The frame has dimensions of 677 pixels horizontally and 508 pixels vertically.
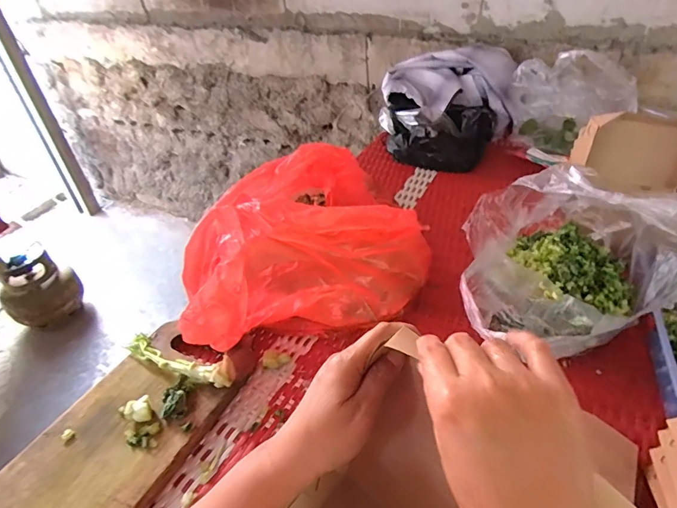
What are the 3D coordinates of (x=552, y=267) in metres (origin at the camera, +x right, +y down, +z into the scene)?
(0.257, 0.016, 0.496)

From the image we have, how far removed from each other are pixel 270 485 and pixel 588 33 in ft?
3.973

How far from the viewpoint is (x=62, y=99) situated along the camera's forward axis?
2093 millimetres

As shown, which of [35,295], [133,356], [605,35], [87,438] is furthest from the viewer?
[35,295]

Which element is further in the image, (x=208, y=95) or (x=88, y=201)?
(x=88, y=201)

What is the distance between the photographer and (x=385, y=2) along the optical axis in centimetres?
120.9

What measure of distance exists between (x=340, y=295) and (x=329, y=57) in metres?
1.082

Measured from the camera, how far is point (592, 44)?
1018 millimetres

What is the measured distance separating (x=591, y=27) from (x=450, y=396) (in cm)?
116.5

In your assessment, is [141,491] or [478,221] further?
[478,221]

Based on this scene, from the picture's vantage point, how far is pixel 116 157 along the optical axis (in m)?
2.038

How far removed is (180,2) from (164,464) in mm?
1590

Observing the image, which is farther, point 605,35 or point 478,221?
point 605,35

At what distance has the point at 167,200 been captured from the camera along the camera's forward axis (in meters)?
2.087

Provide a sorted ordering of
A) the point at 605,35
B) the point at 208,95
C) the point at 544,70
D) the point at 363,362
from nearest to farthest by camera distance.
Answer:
1. the point at 363,362
2. the point at 544,70
3. the point at 605,35
4. the point at 208,95

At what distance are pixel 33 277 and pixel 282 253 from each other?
1.400 metres

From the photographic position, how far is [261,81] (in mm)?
1495

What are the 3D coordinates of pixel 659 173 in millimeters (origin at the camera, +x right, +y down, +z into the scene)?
(455, -113, 580)

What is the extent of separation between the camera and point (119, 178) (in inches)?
84.22

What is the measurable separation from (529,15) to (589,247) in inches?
32.76

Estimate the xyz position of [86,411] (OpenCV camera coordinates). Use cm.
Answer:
(-27.0, 17.0, 46.1)

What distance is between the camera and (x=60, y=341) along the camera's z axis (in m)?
1.565

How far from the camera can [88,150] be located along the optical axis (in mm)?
2063
